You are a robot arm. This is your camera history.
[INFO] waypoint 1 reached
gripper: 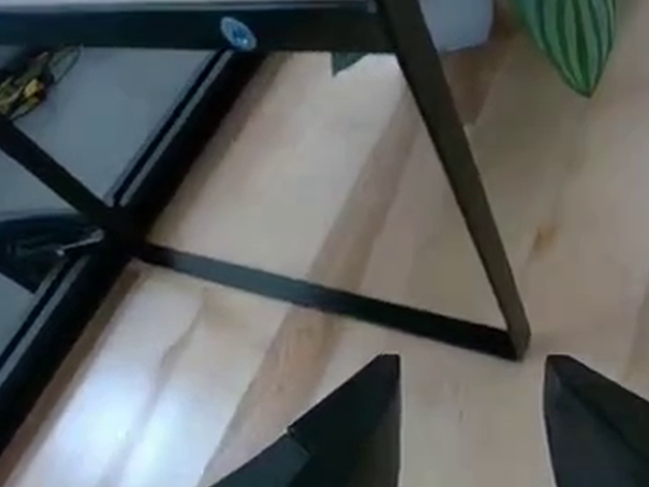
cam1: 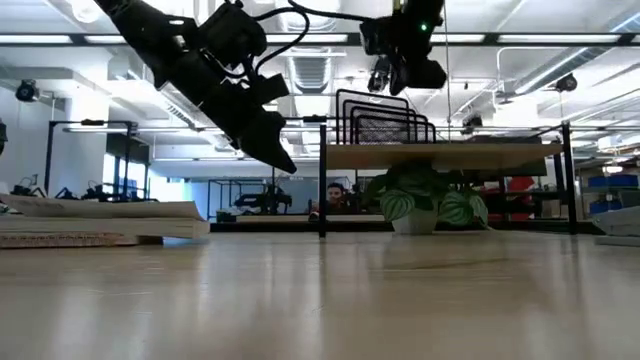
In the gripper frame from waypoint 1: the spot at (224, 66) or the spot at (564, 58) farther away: spot at (224, 66)
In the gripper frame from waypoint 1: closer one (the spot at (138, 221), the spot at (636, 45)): spot at (636, 45)
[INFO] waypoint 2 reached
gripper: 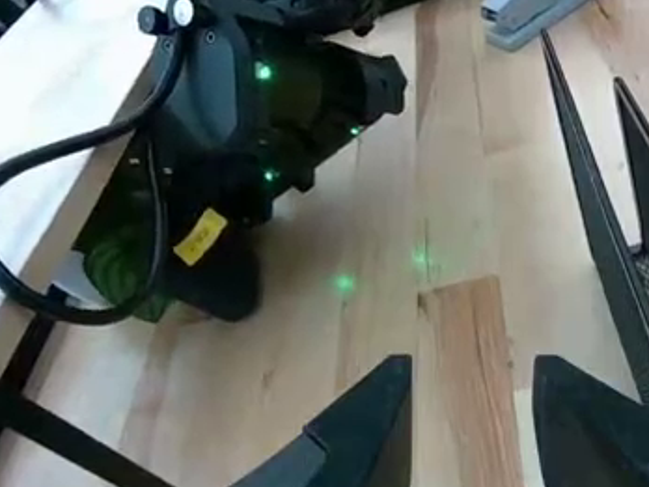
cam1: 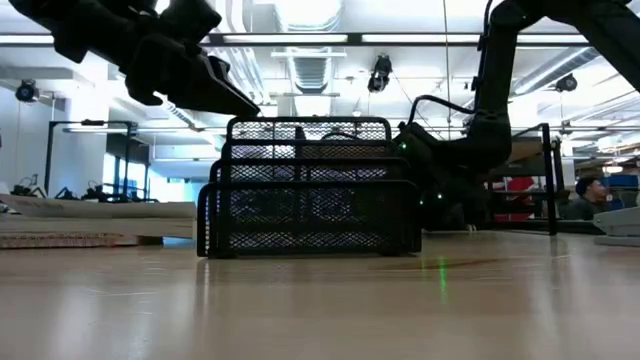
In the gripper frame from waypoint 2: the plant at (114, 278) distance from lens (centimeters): 31.0
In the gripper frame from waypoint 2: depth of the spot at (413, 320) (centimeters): 32.2
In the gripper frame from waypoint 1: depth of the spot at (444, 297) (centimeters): 23.6
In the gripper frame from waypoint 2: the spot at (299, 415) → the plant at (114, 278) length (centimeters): 11.3
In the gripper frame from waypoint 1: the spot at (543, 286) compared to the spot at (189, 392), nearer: spot at (543, 286)
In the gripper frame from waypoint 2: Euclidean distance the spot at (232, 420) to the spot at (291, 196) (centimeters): 17.6
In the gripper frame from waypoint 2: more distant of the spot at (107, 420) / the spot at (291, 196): spot at (291, 196)
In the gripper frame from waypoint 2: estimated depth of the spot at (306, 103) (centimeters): 29.5
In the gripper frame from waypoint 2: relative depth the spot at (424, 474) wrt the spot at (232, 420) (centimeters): -7.5
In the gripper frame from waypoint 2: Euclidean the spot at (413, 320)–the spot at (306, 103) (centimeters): 12.4
